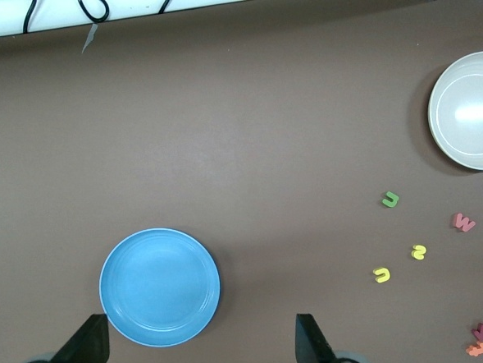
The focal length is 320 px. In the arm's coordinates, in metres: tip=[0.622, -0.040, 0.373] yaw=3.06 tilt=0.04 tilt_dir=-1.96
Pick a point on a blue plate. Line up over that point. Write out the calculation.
Blue plate: at (159, 277)
Going straight down, the gripper lands at: (214, 226)
Error right in the image: about -0.097 m
Error up in the image: about -0.082 m
Image right, in the arm's axes = (cos(yaw), sin(yaw)) = (cos(3.06), sin(3.06)) = (-0.997, 0.082)
Image up, in the arm's axes = (-sin(yaw), cos(yaw)) = (-0.082, -0.997)
Move = error right * image right + error up * image up = -0.097 * (-0.997, 0.082) + (-0.082) * (-0.082, -0.997) = (0.103, 0.074) m
New position = tip + move = (0.622, -0.040) + (0.103, 0.074) = (0.725, 0.034) m
Length of the move = sqrt(0.103^2 + 0.074^2) = 0.127 m
Already lined up (within 0.02 m)? 0.127 >= 0.02, so no
